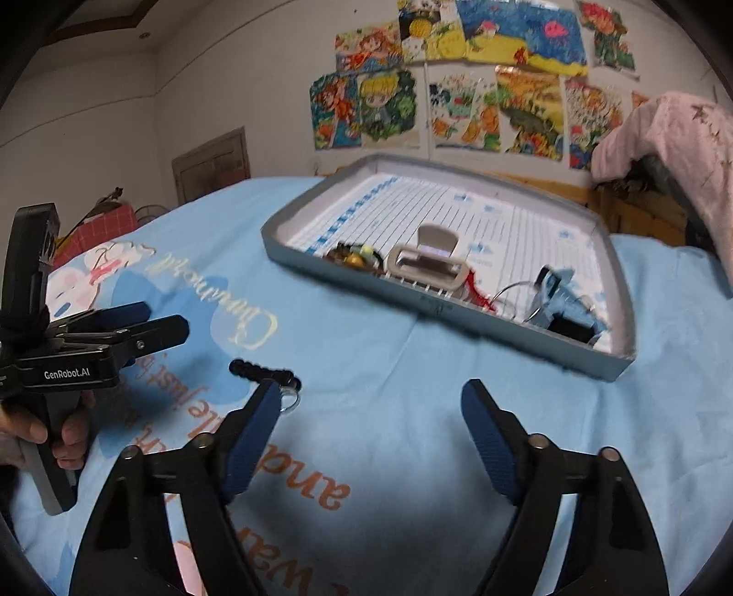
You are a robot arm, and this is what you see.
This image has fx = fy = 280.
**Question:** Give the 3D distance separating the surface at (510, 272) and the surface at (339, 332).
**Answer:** Just about 16.6 cm.

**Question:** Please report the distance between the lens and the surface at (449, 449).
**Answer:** The surface at (449, 449) sits about 12.6 cm away.

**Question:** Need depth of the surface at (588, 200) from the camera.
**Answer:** 76.4 cm from the camera.

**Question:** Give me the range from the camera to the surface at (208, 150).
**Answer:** Roughly 141.0 cm.

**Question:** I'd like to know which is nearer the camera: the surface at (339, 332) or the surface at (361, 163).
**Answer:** The surface at (339, 332), by the look of it.

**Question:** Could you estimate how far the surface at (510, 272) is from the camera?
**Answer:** Maybe 24.1 cm.

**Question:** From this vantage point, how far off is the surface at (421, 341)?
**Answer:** 19.8 cm or so.

